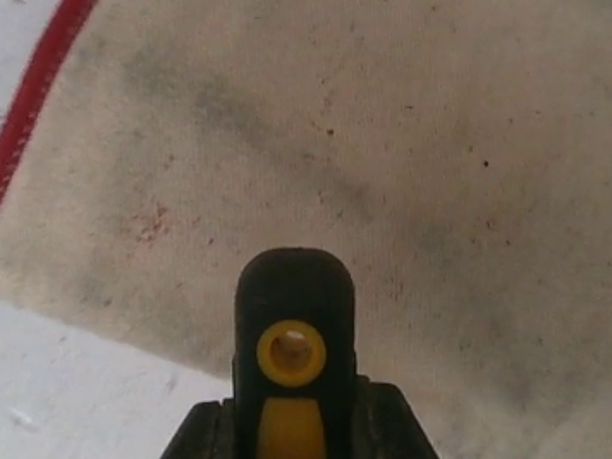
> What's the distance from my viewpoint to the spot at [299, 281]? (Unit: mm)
It's 82 mm away.
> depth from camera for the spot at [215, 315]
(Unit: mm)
About 132 mm.
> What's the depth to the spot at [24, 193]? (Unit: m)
Somewhere near 0.119 m.
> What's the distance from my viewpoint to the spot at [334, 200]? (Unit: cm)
Somewhere near 13.9 cm.
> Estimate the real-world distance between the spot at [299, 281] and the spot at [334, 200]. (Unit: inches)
It's about 2.3 in.
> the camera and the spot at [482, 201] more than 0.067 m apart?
Yes
